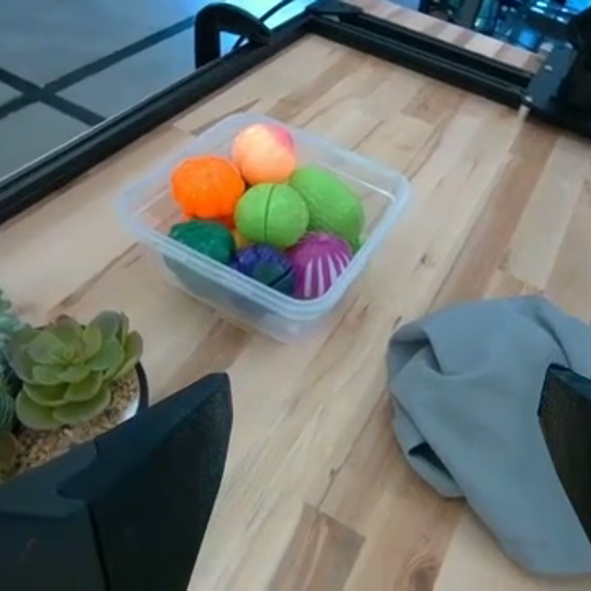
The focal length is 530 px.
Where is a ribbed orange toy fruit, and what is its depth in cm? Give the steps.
Location: (206, 178)
Endpoints: (171, 187), (245, 187)
Size in pixels = 245 - 171 = 74 px
Actual size ≈ 5.2 cm
Distance = focal length · actual size / size in pixels = 530 · 5.2 / 74 = 37.2 cm
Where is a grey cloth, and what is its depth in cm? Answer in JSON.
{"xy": [471, 355], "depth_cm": 33.5}
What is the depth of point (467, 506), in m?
0.321
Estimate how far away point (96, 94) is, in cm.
207.9
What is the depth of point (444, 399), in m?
0.318
